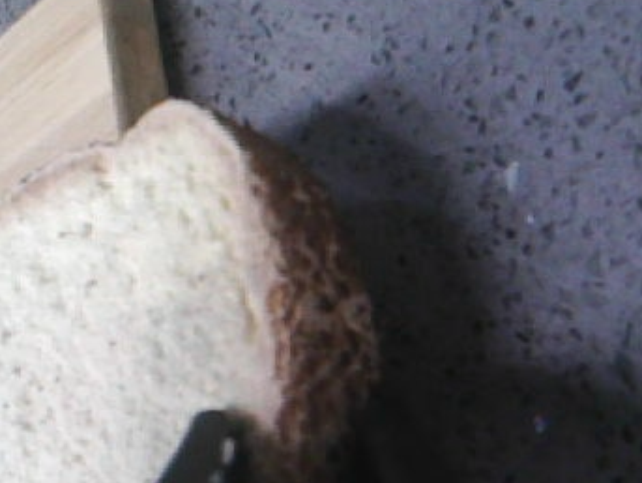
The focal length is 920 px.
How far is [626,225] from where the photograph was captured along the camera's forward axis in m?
0.132

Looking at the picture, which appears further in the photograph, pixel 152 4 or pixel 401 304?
pixel 152 4

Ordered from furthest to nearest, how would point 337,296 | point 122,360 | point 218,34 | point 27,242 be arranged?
1. point 218,34
2. point 27,242
3. point 122,360
4. point 337,296

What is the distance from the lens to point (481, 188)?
0.148m

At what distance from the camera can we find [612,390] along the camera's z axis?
0.128m

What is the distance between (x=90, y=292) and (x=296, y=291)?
0.147 feet

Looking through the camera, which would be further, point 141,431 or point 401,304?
point 401,304

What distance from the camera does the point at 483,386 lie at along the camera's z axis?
140 millimetres

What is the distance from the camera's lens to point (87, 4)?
20.1 cm

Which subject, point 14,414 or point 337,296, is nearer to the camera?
point 337,296

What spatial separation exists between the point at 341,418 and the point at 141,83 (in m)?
0.113

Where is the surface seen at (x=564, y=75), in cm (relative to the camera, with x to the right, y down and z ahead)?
(3.7, -2.6, 14.4)

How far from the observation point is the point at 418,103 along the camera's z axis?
0.160 m

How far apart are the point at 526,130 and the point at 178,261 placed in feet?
0.193

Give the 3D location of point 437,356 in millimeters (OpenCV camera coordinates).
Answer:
(18, 18, 146)

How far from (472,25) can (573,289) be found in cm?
5.0

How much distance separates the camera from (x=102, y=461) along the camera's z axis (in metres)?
0.130

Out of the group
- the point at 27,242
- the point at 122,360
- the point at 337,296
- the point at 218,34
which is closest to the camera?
the point at 337,296

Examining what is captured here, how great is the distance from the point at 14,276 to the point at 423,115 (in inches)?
2.91

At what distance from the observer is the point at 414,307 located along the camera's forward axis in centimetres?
15.0

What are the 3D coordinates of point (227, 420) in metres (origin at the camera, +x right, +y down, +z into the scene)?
(-0.011, 0.021, 0.110)

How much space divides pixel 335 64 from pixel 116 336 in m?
0.071

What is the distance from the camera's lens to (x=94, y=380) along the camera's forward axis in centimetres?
13.4
